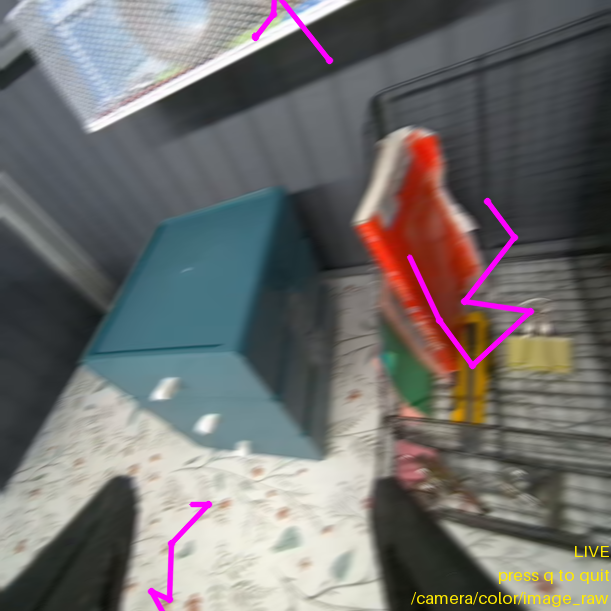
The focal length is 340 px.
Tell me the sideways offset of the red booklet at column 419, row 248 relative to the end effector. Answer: About 148mm to the right.
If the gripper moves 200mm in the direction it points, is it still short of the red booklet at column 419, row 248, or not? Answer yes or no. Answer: Yes.
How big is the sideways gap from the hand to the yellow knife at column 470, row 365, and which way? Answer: Approximately 233mm to the right.
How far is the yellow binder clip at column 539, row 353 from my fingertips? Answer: I estimate 408mm.
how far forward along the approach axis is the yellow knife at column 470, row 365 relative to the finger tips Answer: 250mm along the approach axis.
